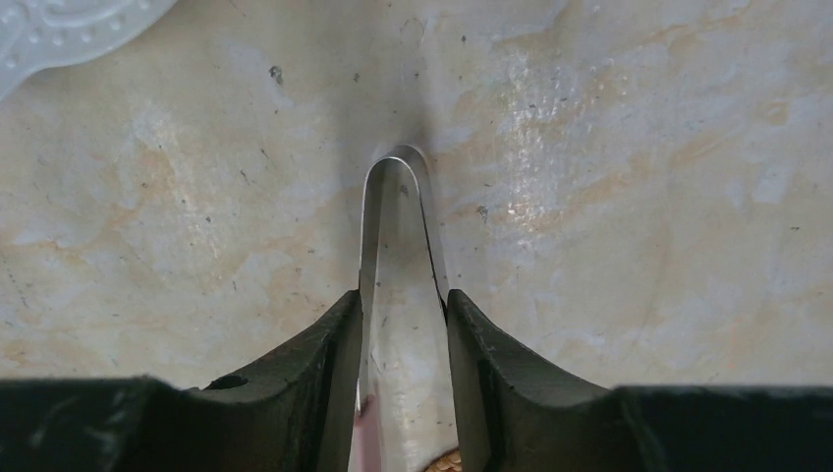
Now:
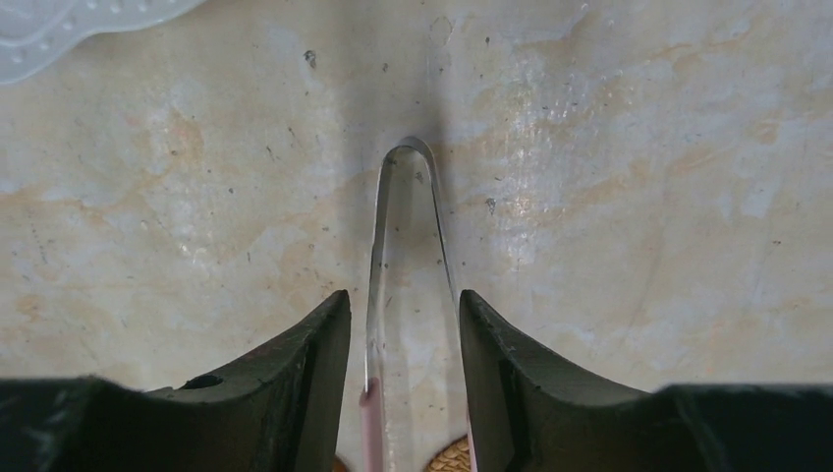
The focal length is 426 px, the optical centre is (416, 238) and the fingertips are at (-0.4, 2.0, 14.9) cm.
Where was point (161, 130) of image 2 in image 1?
[128, 162]
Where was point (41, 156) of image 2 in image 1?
[8, 199]
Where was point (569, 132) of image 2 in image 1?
[560, 129]
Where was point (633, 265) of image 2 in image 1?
[640, 263]
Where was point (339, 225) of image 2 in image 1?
[325, 247]
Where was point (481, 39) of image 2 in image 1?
[457, 39]
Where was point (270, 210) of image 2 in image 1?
[252, 237]
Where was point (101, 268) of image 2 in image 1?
[84, 309]
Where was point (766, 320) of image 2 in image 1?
[788, 310]
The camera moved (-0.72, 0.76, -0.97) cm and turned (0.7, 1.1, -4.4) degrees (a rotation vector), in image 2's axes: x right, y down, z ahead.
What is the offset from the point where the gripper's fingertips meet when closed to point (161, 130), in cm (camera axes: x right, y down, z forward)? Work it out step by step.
Match in image 1: (128, 162)
Lens distortion: small
With the camera's turn undone = (128, 162) rotated by (-0.7, -1.1, 4.4) degrees = (123, 144)
Shift in x = 123 − 161 = -38 px
Pixels from centre = 123 − 416 = -293 px
Depth = (focal length × move right − pixels from centre × move ahead) ÷ shift = (426 × (-0.72) − (-293) × (-0.97)) ÷ (-38) = (-306.72 − 284.21) ÷ (-38) = -590.93 ÷ (-38) = 15.6 cm
Right of the camera ≈ -9.5 cm
Down from the camera ≈ -4.0 cm
From the fingertips = (right, down, depth) − fingertips = (-9.5, -4.0, 15.6) − (-0.4, 2.0, 14.9) = (-9.1, -6.0, 0.7) cm
Is that point where the fingertips would close? no
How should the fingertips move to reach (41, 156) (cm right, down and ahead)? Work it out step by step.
Match in image 1: (8, 199)
Lens distortion: small
With the camera's turn undone = (8, 199) rotated by (-0.7, -1.1, 4.4) degrees = (-3, 172)
Shift in x = -3 − 41 = -44 px
Pixels from centre = -3 − 416 = -419 px
Depth = (focal length × move right − pixels from centre × move ahead) ÷ shift = (426 × (-0.72) − (-419) × (-0.97)) ÷ (-44) = (-306.72 − 406.43) ÷ (-44) = -713.15 ÷ (-44) = 16.2 cm
Right of the camera ≈ -14.5 cm
Down from the camera ≈ -3.2 cm
From the fingertips = (right, down, depth) − fingertips = (-14.5, -3.2, 16.2) − (-0.4, 2.0, 14.9) = (-14.1, -5.2, 1.3) cm
Is that point where the fingertips would close? no
